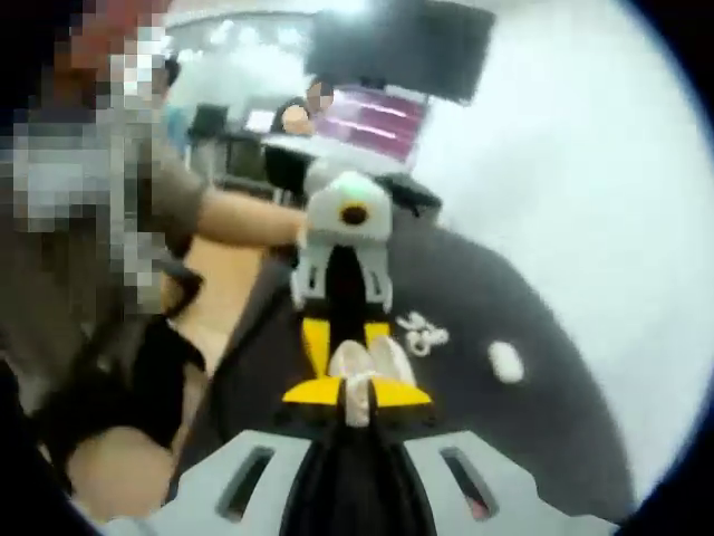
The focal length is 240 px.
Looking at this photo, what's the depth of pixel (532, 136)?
627 mm
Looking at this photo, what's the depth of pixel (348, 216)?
195 mm
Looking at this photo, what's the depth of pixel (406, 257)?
421 mm
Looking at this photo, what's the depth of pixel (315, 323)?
177 mm
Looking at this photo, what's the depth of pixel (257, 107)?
1853 mm
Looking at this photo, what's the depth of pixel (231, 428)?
111 mm
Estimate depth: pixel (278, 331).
197 mm
